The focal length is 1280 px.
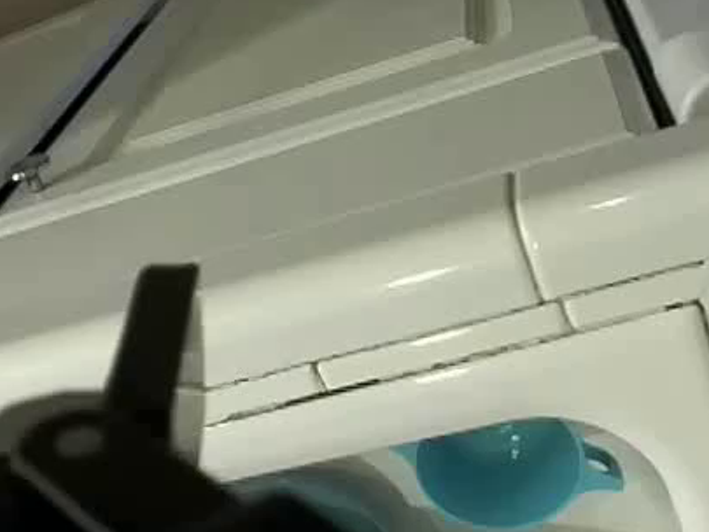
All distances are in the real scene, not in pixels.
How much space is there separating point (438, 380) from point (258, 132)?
267 mm

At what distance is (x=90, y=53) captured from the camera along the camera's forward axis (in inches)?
44.40

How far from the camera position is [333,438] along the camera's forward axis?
23.11 inches

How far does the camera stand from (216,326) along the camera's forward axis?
0.56m

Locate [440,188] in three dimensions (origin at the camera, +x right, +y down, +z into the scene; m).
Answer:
(0.039, -0.036, 0.588)

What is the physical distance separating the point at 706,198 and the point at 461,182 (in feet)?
0.36

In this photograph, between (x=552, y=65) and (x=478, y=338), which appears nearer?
(x=478, y=338)

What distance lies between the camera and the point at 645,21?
684mm

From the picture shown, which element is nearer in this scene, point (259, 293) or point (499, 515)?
point (259, 293)

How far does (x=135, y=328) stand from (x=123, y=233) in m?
0.55

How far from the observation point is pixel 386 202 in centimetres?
59.2

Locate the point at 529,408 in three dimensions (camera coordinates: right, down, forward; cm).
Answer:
(7.6, 6.2, 57.5)

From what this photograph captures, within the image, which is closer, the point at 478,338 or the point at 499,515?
the point at 478,338

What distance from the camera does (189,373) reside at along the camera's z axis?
0.461ft

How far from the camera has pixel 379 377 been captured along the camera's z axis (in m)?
0.57

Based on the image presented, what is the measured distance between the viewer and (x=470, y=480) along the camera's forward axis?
0.80 metres

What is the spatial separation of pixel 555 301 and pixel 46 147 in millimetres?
514
